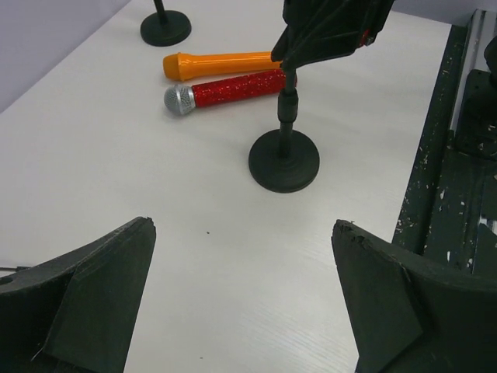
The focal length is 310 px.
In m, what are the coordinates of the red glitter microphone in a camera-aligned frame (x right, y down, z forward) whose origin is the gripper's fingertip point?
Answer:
-0.107, -0.164, 0.350
